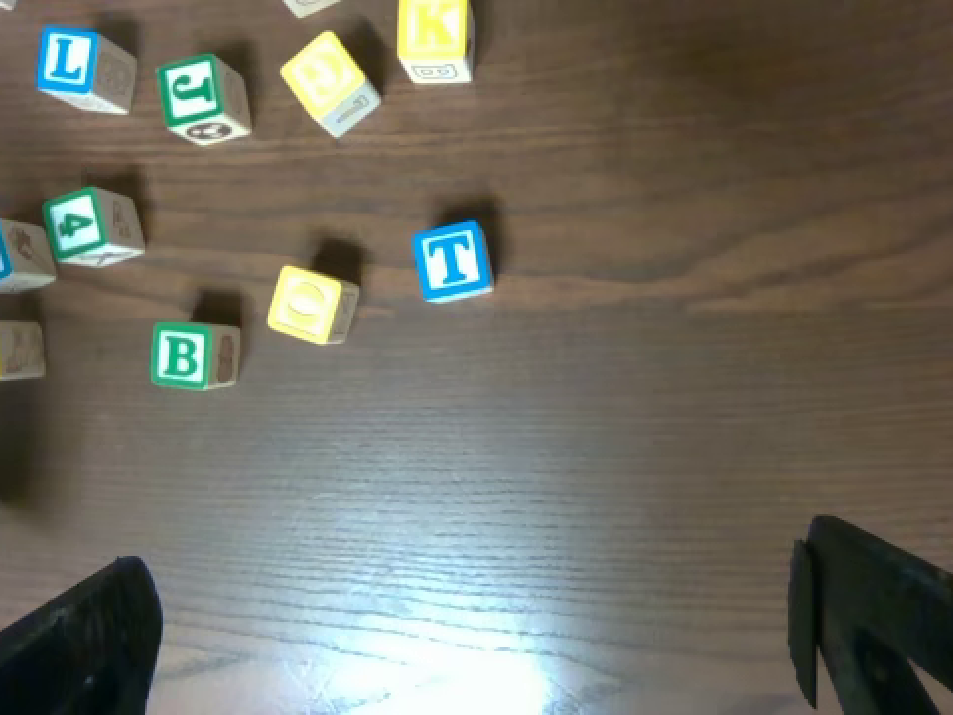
Question: To hold on to the yellow block at (324, 76) with a single half-width crop, which side should I cut away, left or right?
Answer: right

Question: If you covered the left half of this photo with your hand, would most of the yellow-faced cube at (314, 298) still be visible?
Answer: no

Question: Would the yellow block at (324, 76) survive a crop that discards the left half of the image?
Answer: no

